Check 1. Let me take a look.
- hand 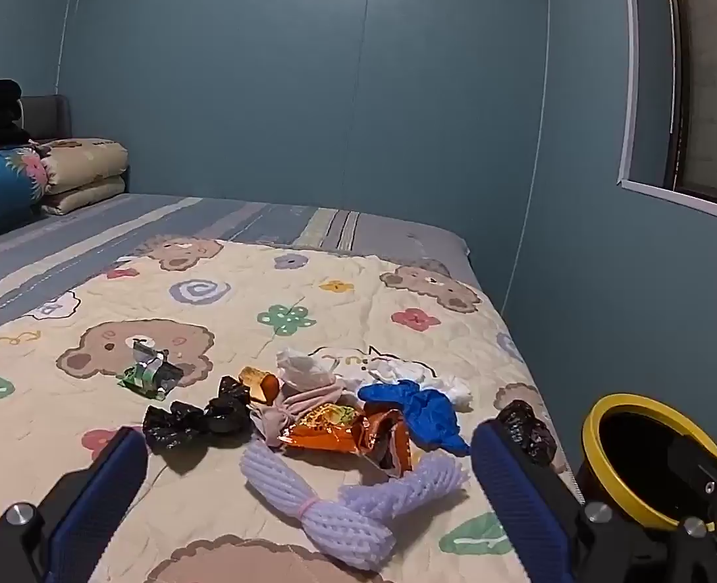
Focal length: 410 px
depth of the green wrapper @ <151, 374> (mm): 427
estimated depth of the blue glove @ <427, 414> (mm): 443
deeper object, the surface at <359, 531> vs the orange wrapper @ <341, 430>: orange wrapper @ <341, 430>
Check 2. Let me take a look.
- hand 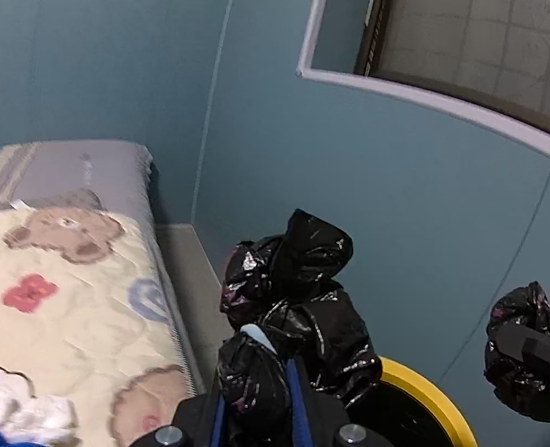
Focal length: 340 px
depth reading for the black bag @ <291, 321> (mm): 110
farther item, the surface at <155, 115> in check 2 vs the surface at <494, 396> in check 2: surface at <155, 115> in check 2
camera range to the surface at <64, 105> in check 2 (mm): 1268
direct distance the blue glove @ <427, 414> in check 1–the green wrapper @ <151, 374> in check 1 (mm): 328
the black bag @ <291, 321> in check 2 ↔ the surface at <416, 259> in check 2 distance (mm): 465
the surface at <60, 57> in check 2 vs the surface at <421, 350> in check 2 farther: surface at <60, 57> in check 2
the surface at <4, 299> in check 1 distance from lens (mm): 642
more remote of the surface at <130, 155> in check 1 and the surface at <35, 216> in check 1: surface at <130, 155> in check 1
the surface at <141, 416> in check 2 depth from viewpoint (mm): 270
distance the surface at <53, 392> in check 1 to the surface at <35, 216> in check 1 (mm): 1384
